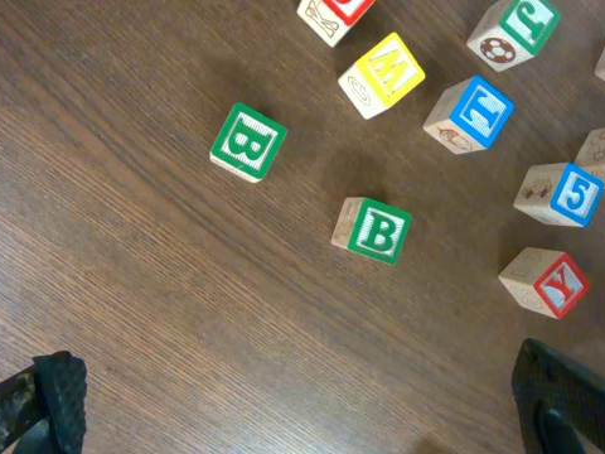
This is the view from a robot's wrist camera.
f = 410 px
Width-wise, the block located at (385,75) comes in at 0.039 metres.
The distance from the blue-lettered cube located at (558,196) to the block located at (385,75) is 0.126 metres.
